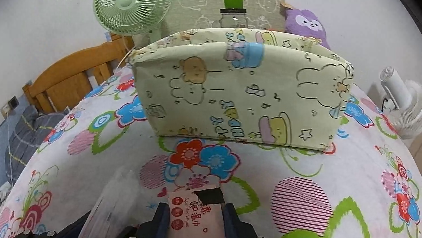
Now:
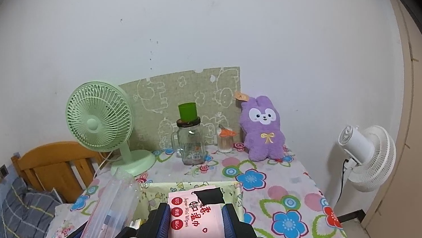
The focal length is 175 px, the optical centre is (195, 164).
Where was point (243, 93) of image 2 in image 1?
[287, 3]
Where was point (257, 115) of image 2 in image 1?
[304, 21]
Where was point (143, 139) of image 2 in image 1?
hidden
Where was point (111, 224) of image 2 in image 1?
moved
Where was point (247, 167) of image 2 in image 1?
hidden
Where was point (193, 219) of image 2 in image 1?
moved
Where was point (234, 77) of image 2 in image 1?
out of view
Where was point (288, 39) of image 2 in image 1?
out of view
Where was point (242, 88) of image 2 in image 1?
out of view
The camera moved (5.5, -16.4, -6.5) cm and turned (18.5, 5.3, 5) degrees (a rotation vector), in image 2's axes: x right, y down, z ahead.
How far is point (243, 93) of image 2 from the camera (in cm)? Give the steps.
In image 1: (287, 3)
Lens distortion: too large to triangulate
Depth ≈ 56.1 cm
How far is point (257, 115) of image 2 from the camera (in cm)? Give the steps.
In image 1: (304, 21)
Lens distortion: too large to triangulate
Depth ≈ 51.0 cm
